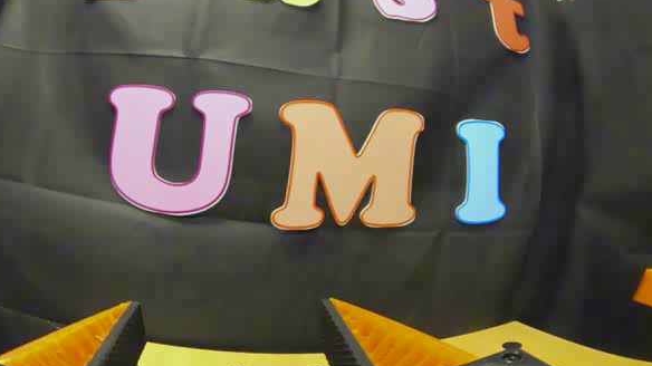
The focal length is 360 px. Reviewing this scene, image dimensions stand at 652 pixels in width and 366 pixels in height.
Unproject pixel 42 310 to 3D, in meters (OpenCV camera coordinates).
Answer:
(-0.564, 0.347, 0.532)

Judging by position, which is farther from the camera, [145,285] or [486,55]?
[486,55]

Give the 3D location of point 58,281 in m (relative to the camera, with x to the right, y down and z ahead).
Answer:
(-0.523, 0.261, 0.552)

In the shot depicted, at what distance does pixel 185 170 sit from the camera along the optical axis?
0.67 m

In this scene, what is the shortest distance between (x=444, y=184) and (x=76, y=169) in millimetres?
807

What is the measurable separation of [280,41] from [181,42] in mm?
230

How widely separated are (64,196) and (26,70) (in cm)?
37.3

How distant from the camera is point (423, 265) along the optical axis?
776 mm

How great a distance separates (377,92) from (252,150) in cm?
32.1

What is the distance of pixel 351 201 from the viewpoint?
74.2 cm

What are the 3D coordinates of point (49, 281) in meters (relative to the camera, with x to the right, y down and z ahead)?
(-0.543, 0.264, 0.544)

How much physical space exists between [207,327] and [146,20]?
80.1cm

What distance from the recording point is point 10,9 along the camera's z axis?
545 mm

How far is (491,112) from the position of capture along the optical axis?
32.68 inches

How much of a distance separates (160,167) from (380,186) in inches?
18.18

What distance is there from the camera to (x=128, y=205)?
62.0 cm

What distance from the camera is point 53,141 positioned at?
0.58 metres

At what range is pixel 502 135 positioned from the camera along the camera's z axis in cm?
80.2

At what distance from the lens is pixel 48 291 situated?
0.54 meters

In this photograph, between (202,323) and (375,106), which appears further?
(375,106)

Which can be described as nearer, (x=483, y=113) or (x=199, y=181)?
(x=199, y=181)
